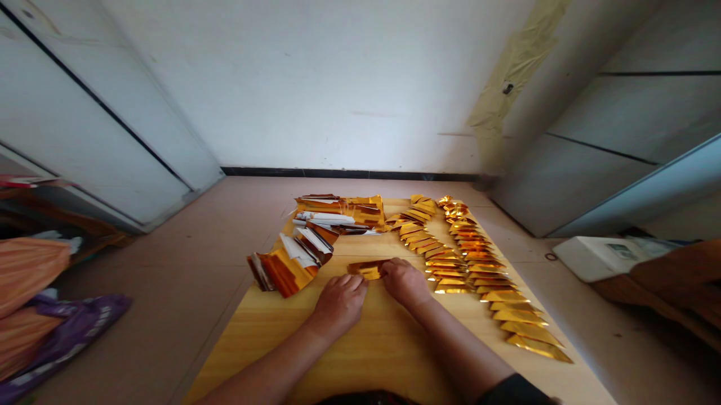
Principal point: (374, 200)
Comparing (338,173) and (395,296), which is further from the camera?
(338,173)

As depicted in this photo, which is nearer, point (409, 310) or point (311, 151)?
point (409, 310)

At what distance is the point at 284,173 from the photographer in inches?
64.08

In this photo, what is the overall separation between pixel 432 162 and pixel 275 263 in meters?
1.616

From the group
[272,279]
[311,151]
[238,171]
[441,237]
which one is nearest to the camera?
[272,279]

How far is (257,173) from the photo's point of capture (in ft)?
5.384

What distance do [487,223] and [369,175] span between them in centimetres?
113.9

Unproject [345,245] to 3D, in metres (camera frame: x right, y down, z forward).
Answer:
(-0.077, 0.160, 0.474)

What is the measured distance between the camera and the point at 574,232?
3.911ft

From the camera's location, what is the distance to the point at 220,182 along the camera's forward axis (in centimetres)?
161.1

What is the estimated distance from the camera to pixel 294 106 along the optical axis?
1.318 metres

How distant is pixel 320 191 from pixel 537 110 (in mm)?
1745

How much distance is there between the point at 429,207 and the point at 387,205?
145mm

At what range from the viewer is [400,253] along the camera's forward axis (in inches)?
17.82

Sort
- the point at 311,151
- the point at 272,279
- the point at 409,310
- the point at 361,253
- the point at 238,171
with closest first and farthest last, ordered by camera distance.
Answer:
the point at 409,310 < the point at 272,279 < the point at 361,253 < the point at 311,151 < the point at 238,171

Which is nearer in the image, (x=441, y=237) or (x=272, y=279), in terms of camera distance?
(x=272, y=279)

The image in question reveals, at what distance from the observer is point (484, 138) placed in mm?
1461

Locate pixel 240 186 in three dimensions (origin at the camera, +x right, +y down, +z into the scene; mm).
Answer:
(-1200, -156, 1585)

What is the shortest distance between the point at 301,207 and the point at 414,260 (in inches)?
15.61

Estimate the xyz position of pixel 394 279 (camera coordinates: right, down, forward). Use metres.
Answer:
(0.037, 0.197, 0.330)

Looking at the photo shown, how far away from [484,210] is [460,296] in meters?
1.351

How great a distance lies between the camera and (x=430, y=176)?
2.029 m

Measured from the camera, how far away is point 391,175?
183.7 cm
